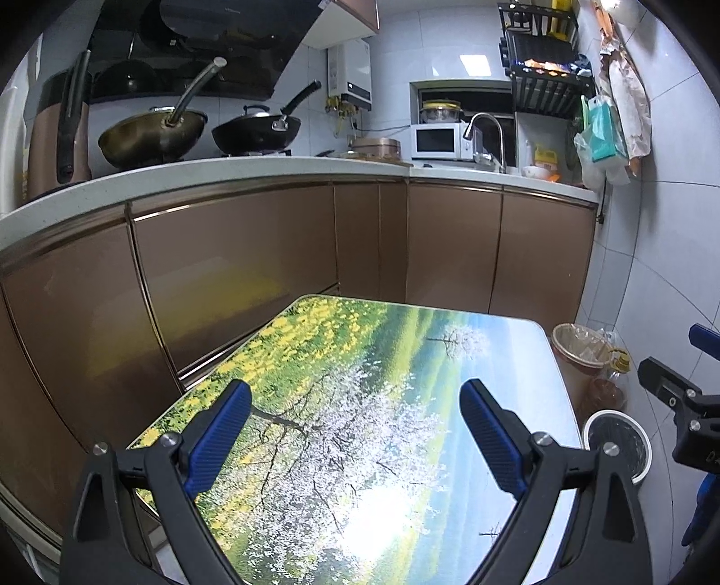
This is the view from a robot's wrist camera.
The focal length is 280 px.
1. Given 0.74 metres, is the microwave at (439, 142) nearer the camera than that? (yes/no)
no
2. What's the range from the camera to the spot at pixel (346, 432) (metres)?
0.317 metres
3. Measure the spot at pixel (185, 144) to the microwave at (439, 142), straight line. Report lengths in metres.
1.497 metres
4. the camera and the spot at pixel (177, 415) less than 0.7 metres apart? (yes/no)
yes
